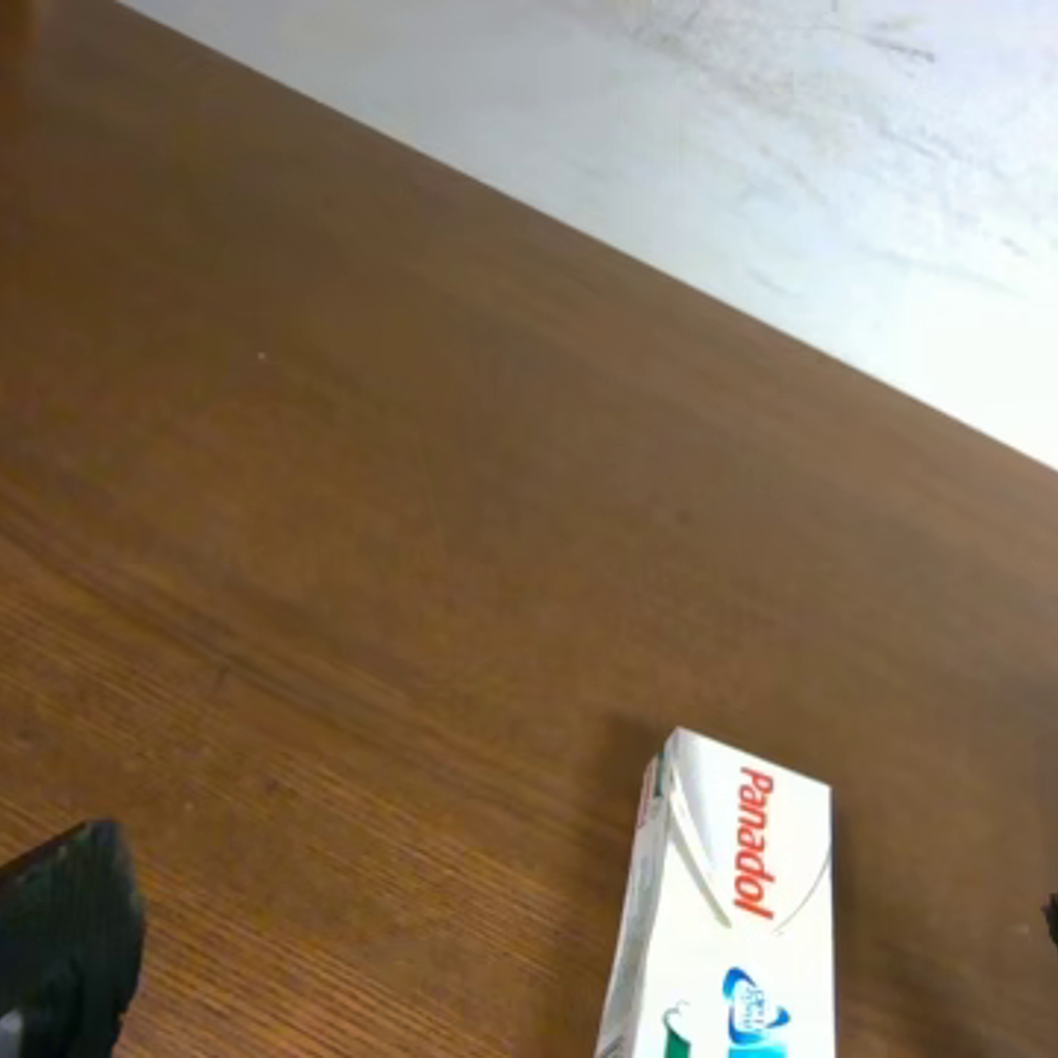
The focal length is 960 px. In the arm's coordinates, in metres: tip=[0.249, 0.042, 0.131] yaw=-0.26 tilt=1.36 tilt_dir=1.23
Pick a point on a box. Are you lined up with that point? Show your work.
Box: pixel (718, 988)
Where the gripper would land if lowered vertically: below the image
Gap right in the image ≈ 0.073 m
Gap up in the image ≈ 0.053 m
Image right, in the arm's axes = (cos(yaw), sin(yaw)) = (cos(-0.26), sin(-0.26)) = (0.966, -0.257)
Image up, in the arm's axes = (-sin(yaw), cos(yaw)) = (0.257, 0.966)
Move = gap right * image right + gap up * image up = 0.073 * (0.966, -0.257) + 0.053 * (0.257, 0.966) = (0.084, 0.032) m
Target = tip + move = (0.249, 0.042) + (0.084, 0.032) = (0.333, 0.074) m
Length of the move = sqrt(0.084^2 + 0.032^2) = 0.090 m
Lined up (within 0.02 m)? 0.090 >= 0.02, so no
